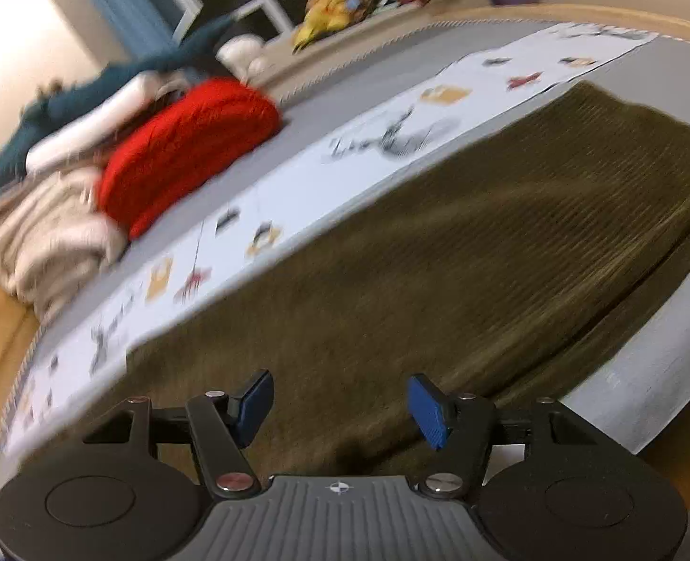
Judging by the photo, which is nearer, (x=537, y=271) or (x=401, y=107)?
(x=537, y=271)

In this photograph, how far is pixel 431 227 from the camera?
0.33 metres

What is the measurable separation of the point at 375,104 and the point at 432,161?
1.240 ft

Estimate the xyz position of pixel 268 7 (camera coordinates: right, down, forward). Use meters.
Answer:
(-0.480, -1.771, 1.752)

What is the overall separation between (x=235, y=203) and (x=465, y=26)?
3.579 ft

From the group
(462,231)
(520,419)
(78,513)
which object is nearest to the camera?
(78,513)

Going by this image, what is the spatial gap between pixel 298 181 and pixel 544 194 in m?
0.42

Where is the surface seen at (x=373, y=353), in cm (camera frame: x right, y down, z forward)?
(2.1, 5.4, 25.7)

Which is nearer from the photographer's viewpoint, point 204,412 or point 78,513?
point 78,513

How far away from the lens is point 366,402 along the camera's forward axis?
0.753 feet

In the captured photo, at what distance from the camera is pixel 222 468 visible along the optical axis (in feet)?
0.19

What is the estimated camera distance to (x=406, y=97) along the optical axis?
2.178ft

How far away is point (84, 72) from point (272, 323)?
1552 mm

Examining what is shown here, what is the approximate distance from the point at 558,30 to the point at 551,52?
0.24 meters

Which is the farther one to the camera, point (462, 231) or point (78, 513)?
point (462, 231)

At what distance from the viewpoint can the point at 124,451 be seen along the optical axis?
5.7 cm

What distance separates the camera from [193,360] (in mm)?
335

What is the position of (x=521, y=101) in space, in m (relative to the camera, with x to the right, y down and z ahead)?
(0.269, -0.275, 0.441)

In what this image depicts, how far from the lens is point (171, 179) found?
35.65 inches

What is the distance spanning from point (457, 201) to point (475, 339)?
0.17 metres

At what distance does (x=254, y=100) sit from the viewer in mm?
865

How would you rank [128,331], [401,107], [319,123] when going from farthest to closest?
[319,123] > [401,107] > [128,331]

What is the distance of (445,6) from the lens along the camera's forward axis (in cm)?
121.5
